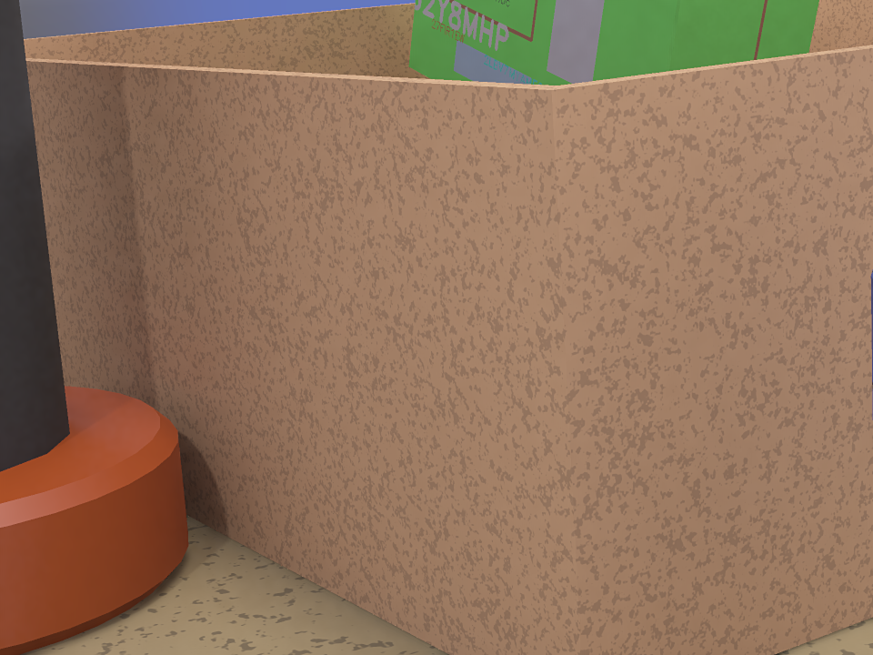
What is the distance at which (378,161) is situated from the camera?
0.356 metres

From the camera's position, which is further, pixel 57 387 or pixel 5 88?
pixel 57 387

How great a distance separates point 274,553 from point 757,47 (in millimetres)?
285

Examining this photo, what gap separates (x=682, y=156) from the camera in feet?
1.058

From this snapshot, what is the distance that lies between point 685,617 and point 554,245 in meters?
0.082

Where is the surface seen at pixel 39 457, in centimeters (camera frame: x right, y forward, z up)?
(-9.4, 41.0, -3.1)

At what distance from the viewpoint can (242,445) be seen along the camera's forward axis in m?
0.433

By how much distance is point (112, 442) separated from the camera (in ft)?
1.373

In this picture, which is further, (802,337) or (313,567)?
(313,567)

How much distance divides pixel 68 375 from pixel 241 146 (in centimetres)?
14.9

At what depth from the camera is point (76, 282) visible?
0.507 meters

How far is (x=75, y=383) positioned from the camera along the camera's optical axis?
1.716 feet

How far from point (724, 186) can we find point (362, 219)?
0.079 metres

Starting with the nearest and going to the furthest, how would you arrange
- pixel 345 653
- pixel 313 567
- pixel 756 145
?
pixel 756 145 < pixel 345 653 < pixel 313 567

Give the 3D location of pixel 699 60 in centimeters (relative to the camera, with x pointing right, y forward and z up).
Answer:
(9.1, 59.9, 9.2)

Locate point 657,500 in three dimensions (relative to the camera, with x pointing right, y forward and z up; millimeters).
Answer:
(42, 332, -33)

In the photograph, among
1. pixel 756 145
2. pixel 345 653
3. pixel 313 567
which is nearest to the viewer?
pixel 756 145

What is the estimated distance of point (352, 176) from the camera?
14.38 inches

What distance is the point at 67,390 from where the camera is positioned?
47.2 centimetres

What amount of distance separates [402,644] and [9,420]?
10.6 cm

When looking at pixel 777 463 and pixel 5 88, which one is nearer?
pixel 777 463

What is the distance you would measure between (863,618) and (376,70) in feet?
1.398

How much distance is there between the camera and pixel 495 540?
34.4 centimetres
